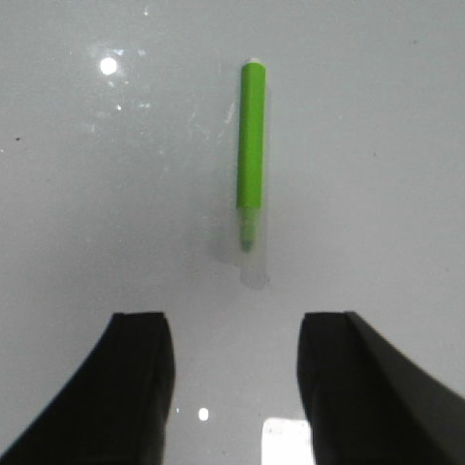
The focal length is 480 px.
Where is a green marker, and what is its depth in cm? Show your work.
Pixel: (253, 72)
Opposite edges: (247, 251), (253, 59)
Apparent span = sqrt((253 - 247)^2 + (251 - 59)^2) = 192 px
Real span: about 12.3 cm
Depth = focal length * real span / apparent span = 480 * 12.3 / 192 = 30.8 cm
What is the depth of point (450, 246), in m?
0.296
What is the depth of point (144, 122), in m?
0.314
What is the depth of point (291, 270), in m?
0.295
